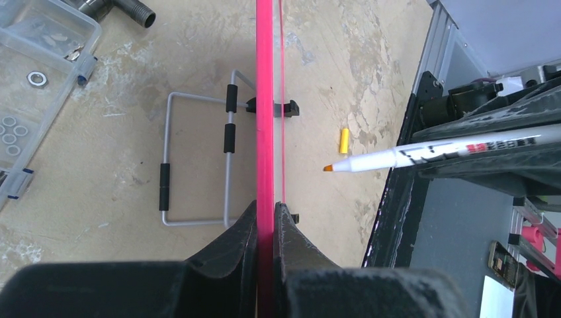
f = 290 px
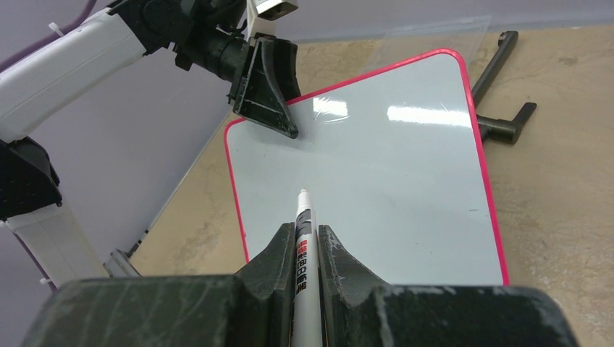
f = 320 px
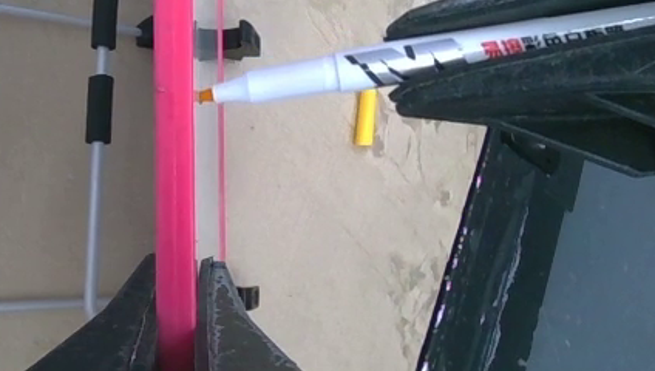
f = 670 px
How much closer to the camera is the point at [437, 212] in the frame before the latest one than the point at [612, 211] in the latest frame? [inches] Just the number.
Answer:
12.9
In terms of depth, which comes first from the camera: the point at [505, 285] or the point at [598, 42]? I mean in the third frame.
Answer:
point at [598, 42]
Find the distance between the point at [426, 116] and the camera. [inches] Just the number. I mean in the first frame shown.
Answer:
22.1
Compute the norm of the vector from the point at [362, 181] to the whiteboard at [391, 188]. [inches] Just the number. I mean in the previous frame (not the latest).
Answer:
1.5
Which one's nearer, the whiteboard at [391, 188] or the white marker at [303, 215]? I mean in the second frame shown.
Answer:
white marker
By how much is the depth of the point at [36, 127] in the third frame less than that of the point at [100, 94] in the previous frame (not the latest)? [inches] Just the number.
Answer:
14.2
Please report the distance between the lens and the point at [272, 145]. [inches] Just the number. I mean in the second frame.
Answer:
17.6
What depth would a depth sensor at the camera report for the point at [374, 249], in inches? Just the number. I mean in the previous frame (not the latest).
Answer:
15.5
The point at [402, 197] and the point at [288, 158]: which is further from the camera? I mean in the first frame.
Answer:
point at [402, 197]
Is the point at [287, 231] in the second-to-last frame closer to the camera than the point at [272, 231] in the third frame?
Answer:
yes
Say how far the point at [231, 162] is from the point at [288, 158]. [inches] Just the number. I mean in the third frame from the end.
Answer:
3.5
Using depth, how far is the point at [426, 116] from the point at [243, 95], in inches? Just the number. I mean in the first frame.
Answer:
15.1
